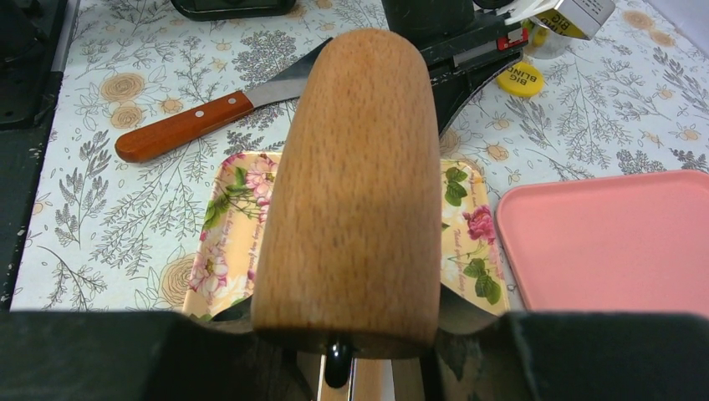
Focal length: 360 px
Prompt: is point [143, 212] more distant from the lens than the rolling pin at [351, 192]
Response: yes

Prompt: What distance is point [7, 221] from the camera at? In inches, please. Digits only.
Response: 10.5

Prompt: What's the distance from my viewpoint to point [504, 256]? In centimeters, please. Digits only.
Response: 28.1

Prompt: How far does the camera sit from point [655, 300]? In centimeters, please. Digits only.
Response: 26.6

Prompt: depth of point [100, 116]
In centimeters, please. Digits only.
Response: 32.3

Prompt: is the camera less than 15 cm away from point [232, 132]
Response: no

